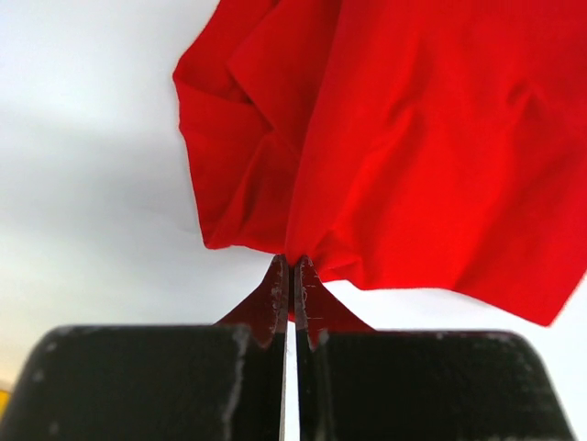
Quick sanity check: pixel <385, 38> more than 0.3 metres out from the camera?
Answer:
no
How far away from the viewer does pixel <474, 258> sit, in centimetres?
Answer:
20.7 centimetres or so.
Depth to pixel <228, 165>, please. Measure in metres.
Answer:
I'd estimate 0.194 metres.
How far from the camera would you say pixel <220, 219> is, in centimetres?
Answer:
The depth is 20.2 centimetres.
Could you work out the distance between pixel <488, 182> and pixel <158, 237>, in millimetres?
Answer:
The distance is about 193 millimetres.
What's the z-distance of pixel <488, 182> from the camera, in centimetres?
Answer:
I'd estimate 19.1 centimetres.
